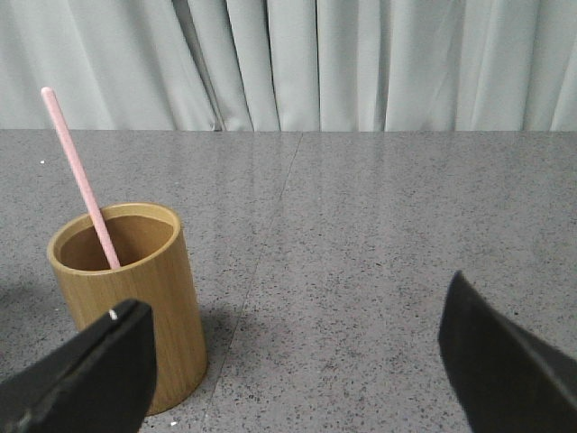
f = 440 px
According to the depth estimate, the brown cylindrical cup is 269 mm from the camera.
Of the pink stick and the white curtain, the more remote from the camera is the white curtain.
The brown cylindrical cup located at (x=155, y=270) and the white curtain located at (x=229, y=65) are 533 mm apart.
